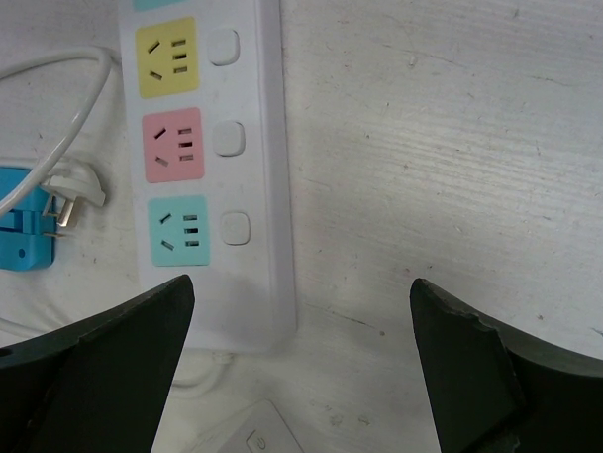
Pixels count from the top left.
Q: Left or right: which way must the jaws travel to line up with the white power strip at pixel (253, 443)?
a: left b: right
A: a: left
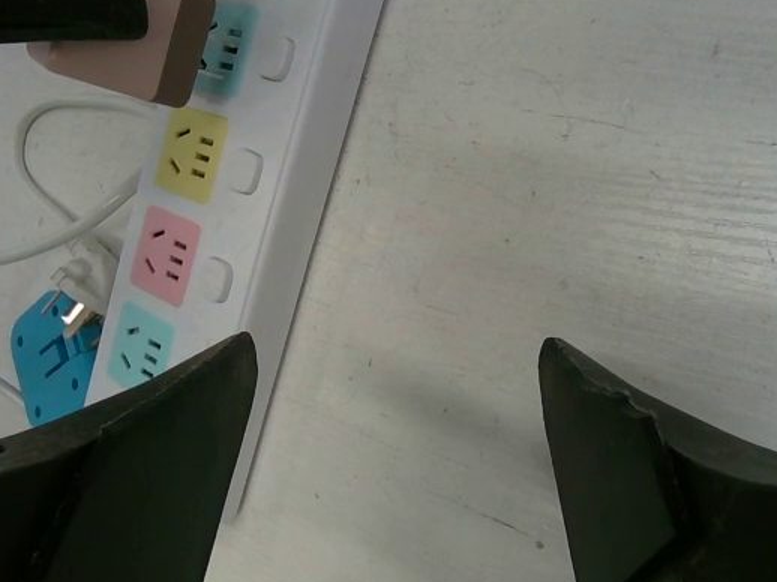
Q: Left or right: which way must the jaws travel to line up with the power strip?
a: right b: left
A: b: left
